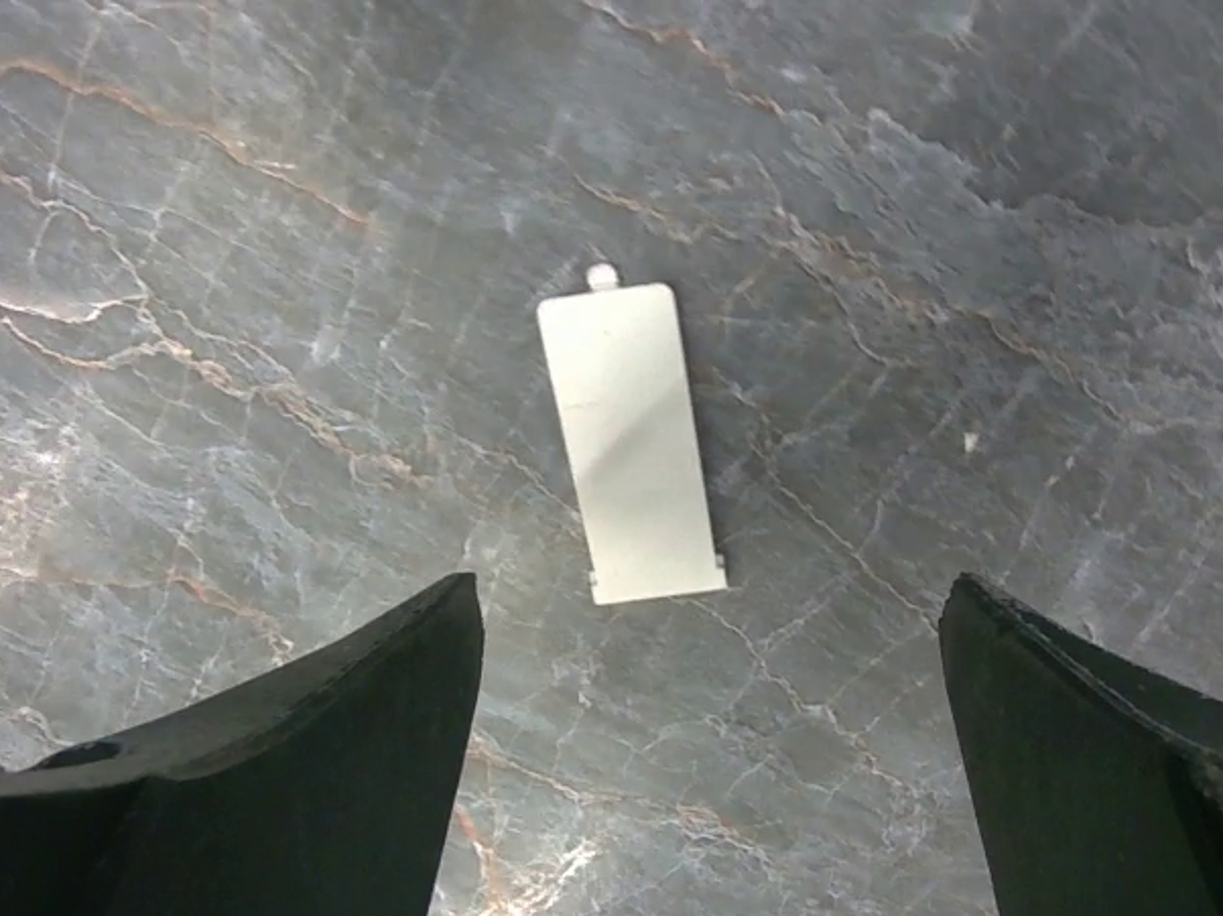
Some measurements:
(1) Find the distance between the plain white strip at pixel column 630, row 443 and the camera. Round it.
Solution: 17cm.
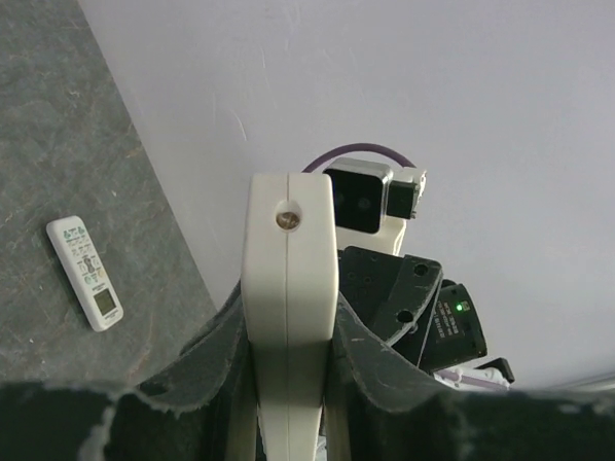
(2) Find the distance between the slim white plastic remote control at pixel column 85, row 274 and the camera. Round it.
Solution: 49cm.
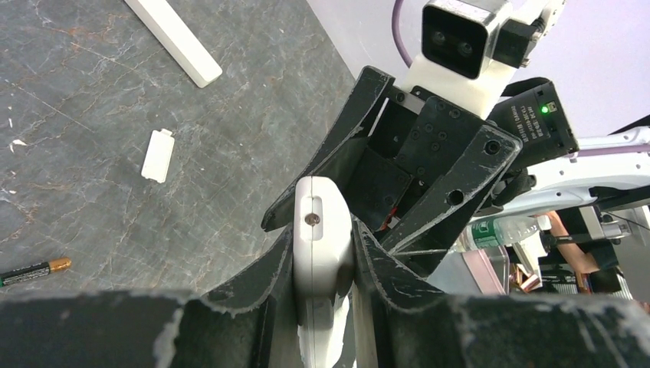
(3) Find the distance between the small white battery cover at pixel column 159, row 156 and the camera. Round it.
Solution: 35cm.
